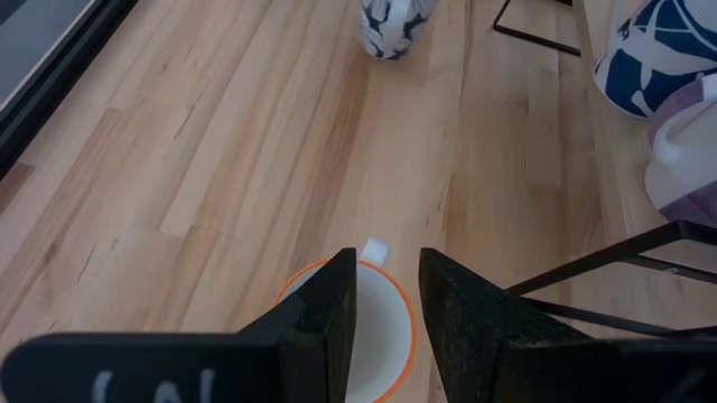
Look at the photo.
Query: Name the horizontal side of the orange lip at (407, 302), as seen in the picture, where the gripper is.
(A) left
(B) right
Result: A
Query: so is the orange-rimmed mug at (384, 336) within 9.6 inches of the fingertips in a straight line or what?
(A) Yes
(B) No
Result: A
